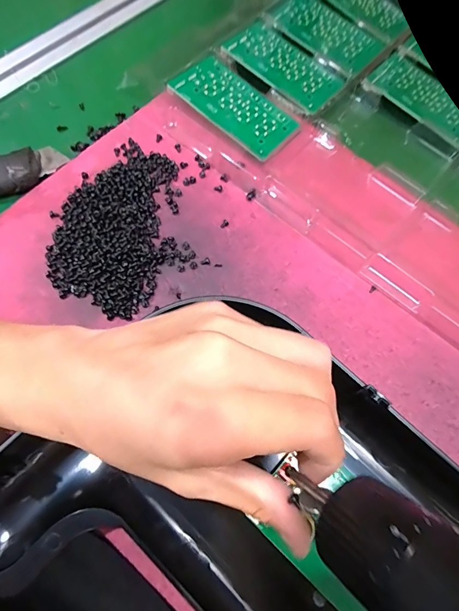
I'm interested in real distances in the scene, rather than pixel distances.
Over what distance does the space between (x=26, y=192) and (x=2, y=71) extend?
144 mm

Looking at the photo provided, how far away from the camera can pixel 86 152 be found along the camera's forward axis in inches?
11.87

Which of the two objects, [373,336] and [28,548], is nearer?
[28,548]

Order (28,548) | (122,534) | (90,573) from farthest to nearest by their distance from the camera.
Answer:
(90,573), (122,534), (28,548)

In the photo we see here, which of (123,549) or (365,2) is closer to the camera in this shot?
(123,549)

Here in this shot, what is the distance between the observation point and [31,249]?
0.877 ft

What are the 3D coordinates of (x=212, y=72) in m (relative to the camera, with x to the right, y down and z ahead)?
(-0.015, -0.204, 0.324)

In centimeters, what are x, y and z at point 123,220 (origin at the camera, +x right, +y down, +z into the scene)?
(-7.8, -6.3, 27.5)

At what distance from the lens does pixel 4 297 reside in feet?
0.844

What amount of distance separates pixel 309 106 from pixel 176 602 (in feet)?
1.217

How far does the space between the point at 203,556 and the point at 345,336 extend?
164 millimetres

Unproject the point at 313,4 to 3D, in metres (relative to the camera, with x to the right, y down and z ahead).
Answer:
(0.084, -0.300, 0.370)

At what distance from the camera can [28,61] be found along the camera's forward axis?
1.127ft

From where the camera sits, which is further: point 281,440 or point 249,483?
point 249,483

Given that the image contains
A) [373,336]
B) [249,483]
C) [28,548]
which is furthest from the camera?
[373,336]

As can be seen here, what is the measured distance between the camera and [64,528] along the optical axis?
0.196 metres

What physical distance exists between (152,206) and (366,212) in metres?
0.170

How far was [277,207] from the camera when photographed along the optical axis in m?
0.293

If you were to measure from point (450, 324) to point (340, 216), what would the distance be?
0.114 meters

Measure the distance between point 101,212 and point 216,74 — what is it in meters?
0.165

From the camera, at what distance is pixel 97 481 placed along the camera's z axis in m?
0.208

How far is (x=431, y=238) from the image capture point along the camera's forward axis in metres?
0.294

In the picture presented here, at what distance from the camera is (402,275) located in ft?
0.906
